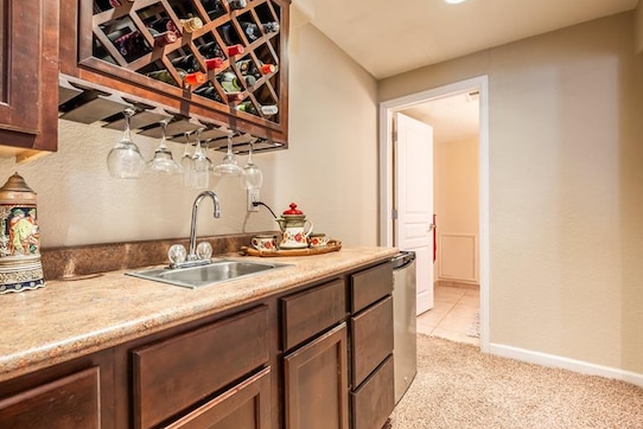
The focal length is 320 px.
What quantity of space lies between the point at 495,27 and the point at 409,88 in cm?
84

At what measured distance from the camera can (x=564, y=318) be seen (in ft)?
7.25

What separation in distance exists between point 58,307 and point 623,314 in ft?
9.37

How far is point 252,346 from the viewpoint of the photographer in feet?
2.94

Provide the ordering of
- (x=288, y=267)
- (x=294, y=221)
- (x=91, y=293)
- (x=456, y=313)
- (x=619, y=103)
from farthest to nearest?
1. (x=456, y=313)
2. (x=619, y=103)
3. (x=294, y=221)
4. (x=288, y=267)
5. (x=91, y=293)

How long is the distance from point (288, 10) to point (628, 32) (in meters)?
2.18

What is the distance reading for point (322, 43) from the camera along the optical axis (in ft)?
7.68

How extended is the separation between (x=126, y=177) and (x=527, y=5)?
2432mm

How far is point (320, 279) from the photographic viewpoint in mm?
1194

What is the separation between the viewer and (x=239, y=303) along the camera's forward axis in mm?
846

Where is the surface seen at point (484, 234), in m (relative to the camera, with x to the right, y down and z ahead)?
(1.29, 0.15, 2.50)

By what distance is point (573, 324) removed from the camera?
7.15ft

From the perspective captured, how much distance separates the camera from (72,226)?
1.15 meters

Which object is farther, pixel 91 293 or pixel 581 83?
pixel 581 83

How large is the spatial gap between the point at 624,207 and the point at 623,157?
0.33 m

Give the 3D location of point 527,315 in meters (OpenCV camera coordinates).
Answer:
(1.51, 0.74, 2.34)

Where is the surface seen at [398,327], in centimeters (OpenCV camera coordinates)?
(45, 66, 190)

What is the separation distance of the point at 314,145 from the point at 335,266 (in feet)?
4.12

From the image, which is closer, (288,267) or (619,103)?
(288,267)

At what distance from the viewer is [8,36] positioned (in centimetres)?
71

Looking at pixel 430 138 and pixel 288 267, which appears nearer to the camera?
pixel 288 267

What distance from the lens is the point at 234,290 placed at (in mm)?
847

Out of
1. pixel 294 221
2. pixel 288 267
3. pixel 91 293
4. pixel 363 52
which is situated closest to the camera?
pixel 91 293
